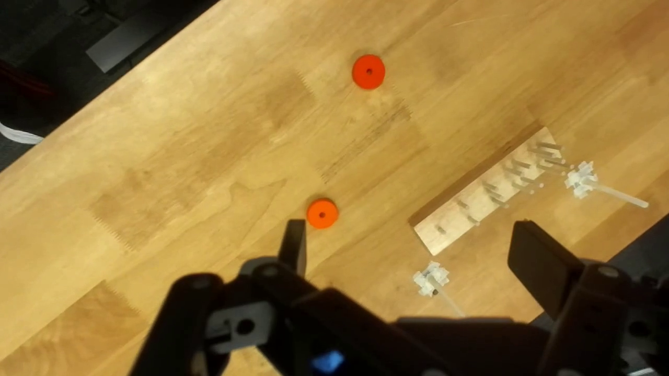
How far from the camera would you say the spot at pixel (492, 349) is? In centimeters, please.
8.7 cm
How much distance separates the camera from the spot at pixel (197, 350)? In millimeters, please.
84 mm
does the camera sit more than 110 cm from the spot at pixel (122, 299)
Nope
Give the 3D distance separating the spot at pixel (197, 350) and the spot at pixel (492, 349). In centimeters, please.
6.6 cm
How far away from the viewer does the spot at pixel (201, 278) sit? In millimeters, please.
108 mm
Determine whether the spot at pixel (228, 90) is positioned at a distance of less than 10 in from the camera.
Nope
